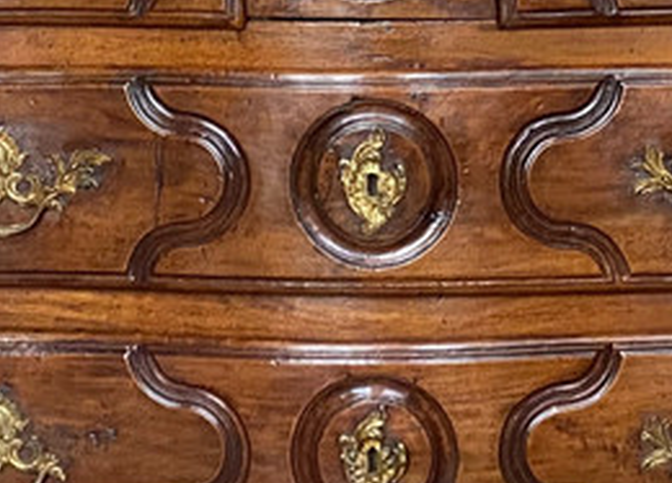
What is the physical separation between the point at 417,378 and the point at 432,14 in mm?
332

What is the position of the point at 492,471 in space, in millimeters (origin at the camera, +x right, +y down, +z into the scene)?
(144, 212, 1845)

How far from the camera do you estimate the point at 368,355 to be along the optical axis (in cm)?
183

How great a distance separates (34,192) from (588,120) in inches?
20.1

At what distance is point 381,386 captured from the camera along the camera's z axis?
6.03 ft

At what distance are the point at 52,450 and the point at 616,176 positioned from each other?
23.0 inches

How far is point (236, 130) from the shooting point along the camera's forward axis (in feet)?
5.97

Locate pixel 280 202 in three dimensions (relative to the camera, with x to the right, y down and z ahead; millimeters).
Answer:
(-50, -35, 1820)

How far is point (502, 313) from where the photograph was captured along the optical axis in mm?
1833

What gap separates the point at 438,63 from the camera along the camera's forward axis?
1799mm

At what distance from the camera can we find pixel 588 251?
182cm

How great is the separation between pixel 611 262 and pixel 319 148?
11.3 inches

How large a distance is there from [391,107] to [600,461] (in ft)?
1.25

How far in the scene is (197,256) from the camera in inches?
72.6

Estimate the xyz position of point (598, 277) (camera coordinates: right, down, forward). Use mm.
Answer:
(240, 33, 1827)

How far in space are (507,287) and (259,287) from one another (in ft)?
0.74

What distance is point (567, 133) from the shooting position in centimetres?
181

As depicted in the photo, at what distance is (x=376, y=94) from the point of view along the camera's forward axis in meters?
1.80
